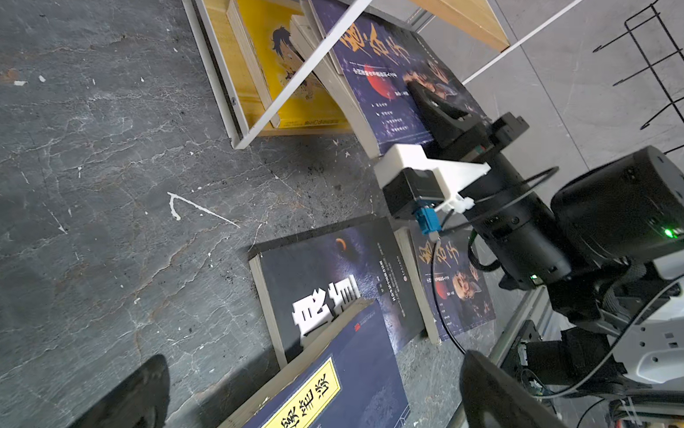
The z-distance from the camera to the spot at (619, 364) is 42.5 centimeters.
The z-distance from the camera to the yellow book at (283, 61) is 32.5 centimeters.
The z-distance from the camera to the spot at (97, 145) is 21.9 centimeters.
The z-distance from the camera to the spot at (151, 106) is 25.9 centimeters.
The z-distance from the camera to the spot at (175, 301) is 22.1 centimeters.
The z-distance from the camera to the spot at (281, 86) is 30.9 centimeters.
